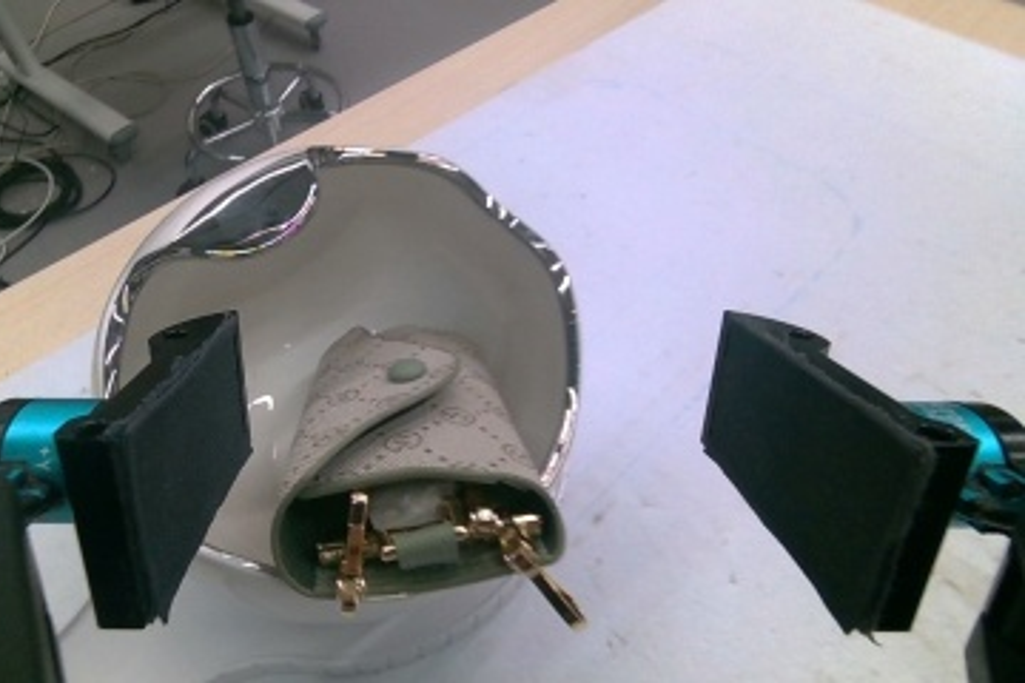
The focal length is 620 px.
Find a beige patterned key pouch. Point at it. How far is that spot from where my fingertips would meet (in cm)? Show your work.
Where the fingertips would meet: pixel (474, 382), depth: about 11.4 cm
Beige patterned key pouch: pixel (414, 493), depth: about 13.3 cm
Ahead = object depth - fingertip depth = 13.3 - 11.4 = 1.9 cm
Right of the fingertips: about -1.1 cm
Down from the fingertips: about 2.5 cm
Distance = sqrt(ahead^2 + right^2 + down^2) = sqrt(1.9^2 + (-1.1)^2 + 2.5^2) = 3.3 cm
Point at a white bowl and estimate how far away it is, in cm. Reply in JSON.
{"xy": [331, 240], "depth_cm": 22.3}
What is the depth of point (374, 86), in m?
1.441
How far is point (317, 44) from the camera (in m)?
1.556
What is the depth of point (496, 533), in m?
0.132
